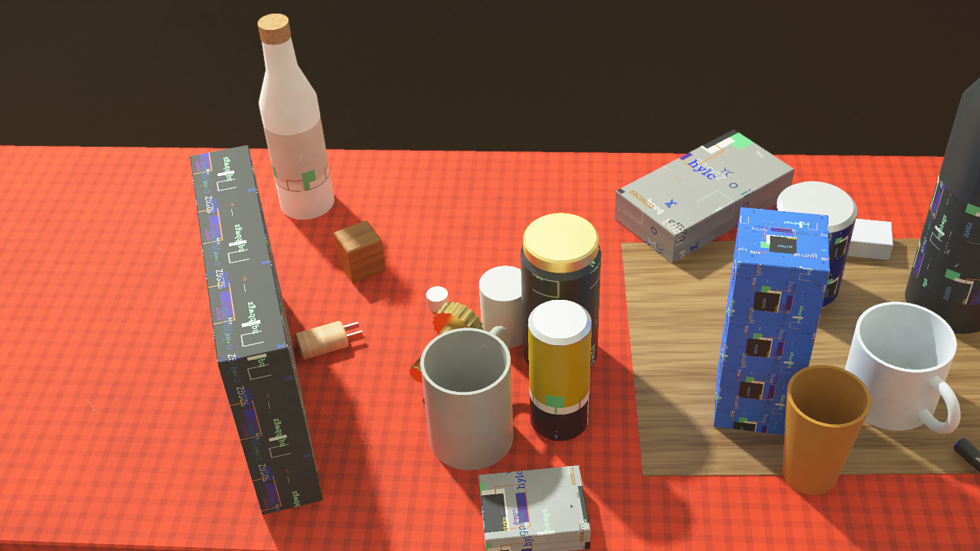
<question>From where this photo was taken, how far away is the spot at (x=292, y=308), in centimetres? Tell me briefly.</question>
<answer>I'd estimate 118.6 cm.</answer>
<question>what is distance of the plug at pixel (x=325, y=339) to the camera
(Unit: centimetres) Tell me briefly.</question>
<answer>112.6 cm, roughly.</answer>
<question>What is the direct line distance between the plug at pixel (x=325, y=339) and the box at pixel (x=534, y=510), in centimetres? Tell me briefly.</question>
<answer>~28.7 cm</answer>
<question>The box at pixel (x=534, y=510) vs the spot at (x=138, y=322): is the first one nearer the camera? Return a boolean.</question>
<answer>True</answer>
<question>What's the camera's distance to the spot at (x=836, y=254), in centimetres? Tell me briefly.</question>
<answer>Maybe 110.2 cm.</answer>
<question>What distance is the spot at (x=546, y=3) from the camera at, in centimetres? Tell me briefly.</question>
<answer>Approximately 153.9 cm.</answer>
